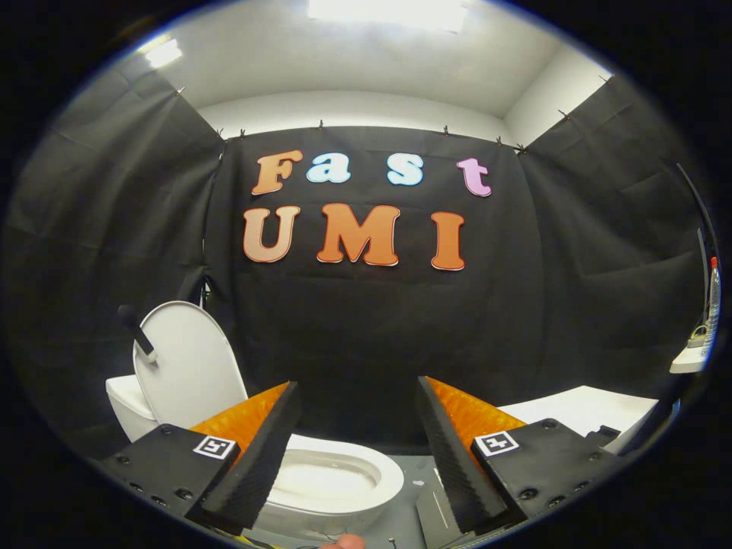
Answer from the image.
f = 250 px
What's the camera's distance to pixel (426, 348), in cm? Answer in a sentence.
The range from the camera to pixel (426, 348) is 115.3 cm.

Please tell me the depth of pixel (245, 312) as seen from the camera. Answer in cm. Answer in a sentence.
From where the picture was taken, pixel (245, 312) is about 124.3 cm away.

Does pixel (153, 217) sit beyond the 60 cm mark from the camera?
yes

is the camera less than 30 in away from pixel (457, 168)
no

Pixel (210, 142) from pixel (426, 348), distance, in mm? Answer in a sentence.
Taking depth into account, pixel (210, 142) and pixel (426, 348) are 1922 mm apart.

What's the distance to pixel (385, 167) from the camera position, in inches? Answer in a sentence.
The camera is separated from pixel (385, 167) by 50.2 in.

